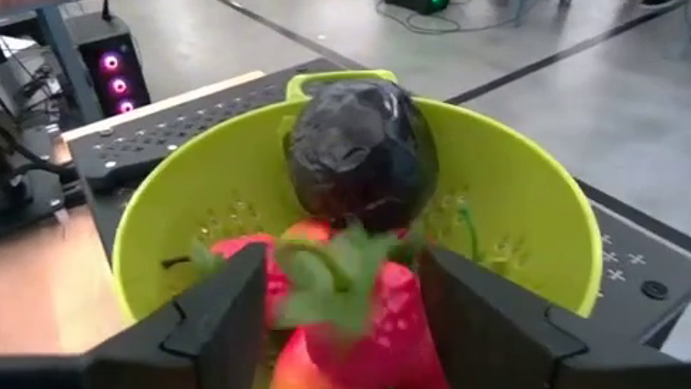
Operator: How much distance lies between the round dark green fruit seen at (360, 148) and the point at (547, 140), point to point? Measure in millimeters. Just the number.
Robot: 2088
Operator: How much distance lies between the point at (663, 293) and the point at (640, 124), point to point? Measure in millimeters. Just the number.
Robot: 2265
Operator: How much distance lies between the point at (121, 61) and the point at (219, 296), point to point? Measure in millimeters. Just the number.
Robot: 2283
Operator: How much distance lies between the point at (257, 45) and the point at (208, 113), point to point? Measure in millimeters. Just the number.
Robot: 2899
